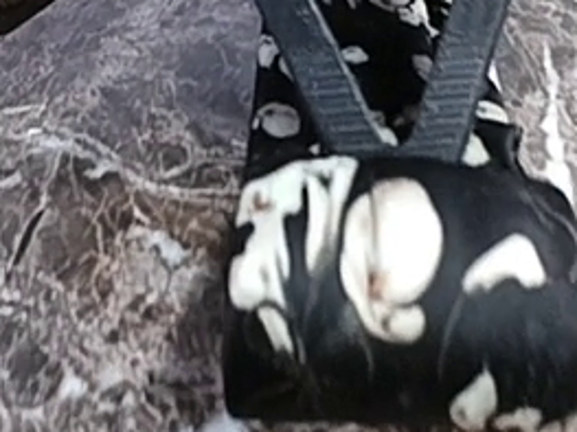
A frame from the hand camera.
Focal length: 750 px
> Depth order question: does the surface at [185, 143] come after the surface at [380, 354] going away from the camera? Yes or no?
Yes.
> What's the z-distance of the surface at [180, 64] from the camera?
About 20.8 cm.
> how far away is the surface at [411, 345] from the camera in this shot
About 9.4 cm.
